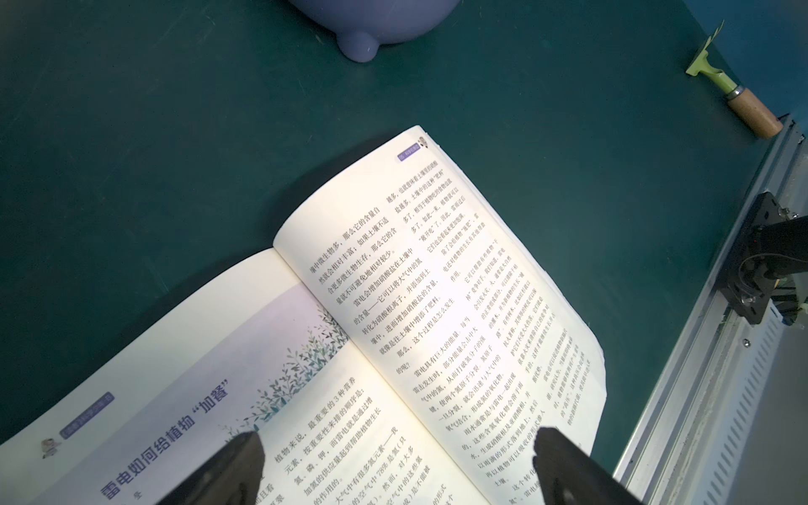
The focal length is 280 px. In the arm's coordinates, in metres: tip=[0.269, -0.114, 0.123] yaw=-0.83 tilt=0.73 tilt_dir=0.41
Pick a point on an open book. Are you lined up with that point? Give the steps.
Open book: pixel (437, 284)
Where the gripper would land if it went straight down: (361, 378)
Error right in the picture ~ 0.044 m
Error up in the picture ~ 0.053 m
Picture right, in the arm's axes = (cos(yaw), sin(yaw)) = (cos(-0.83), sin(-0.83)) = (0.675, -0.738)
Picture up, in the arm's axes = (-sin(yaw), cos(yaw)) = (0.738, 0.675)
Move = error right * picture right + error up * picture up = 0.044 * (0.675, -0.738) + 0.053 * (0.738, 0.675) = (0.069, 0.003) m
New position = tip + move = (0.269, -0.114) + (0.069, 0.003) = (0.338, -0.111) m
Distance to move = sqrt(0.069**2 + 0.003**2) = 0.069 m
Lined up (within 0.02 m)? 0.069 >= 0.02, so no
